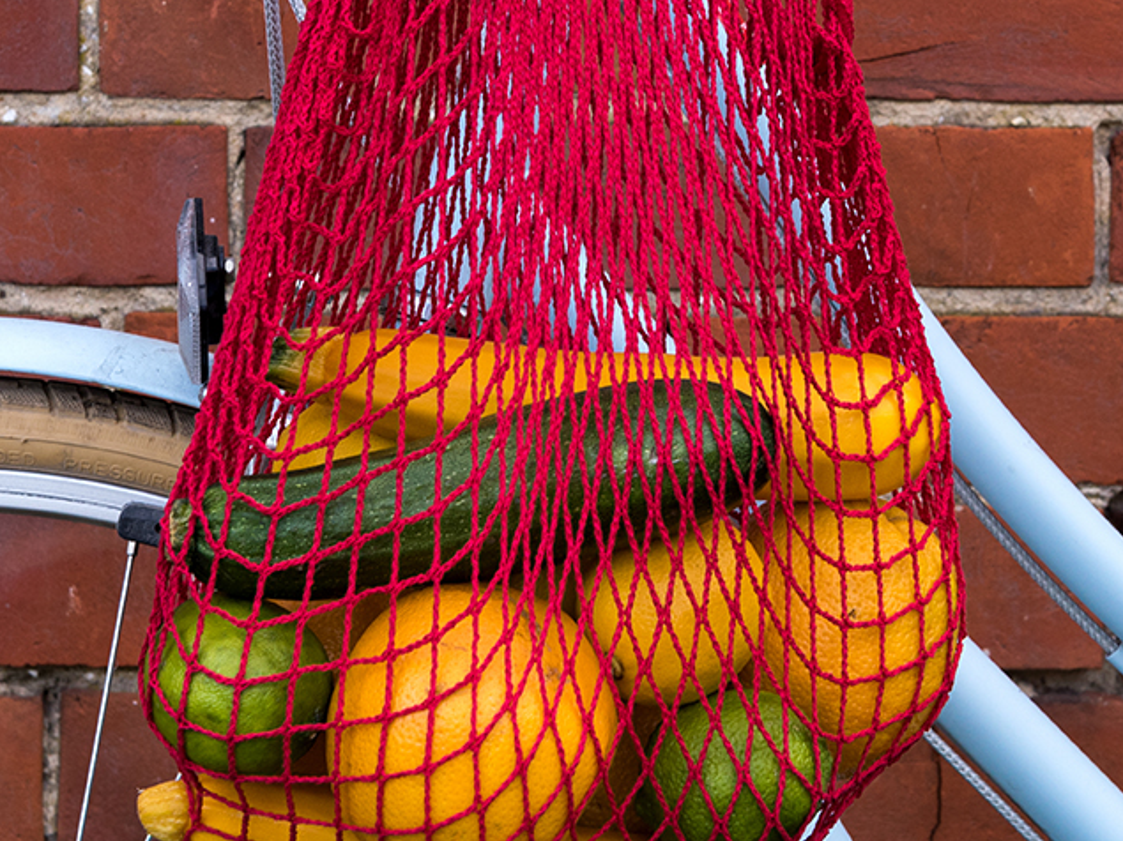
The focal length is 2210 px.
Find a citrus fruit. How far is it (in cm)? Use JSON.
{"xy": [469, 734], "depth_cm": 62.4}
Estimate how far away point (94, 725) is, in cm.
106.1
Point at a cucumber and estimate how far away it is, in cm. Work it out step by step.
Position in the image: (483, 493)
Opposite edges: (174, 553), (771, 433)
Span in pixels = √((771 - 174)² + (553 - 433)²) = 609 px
Real span ≈ 17.9 cm
Distance from the camera = focal length · real span / span in pixels = 2210 · 17.9 / 609 = 65.0 cm
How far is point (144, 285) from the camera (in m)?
1.041
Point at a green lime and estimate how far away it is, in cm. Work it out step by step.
Position in the image: (731, 776)
Opposite edges: (658, 833), (803, 721)
Span in pixels = √((803 - 658)² + (833 - 721)²) = 183 px
Real span ≈ 5.4 cm
Distance from the camera = focal length · real span / span in pixels = 2210 · 5.4 / 183 = 65.2 cm
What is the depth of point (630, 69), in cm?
68.2
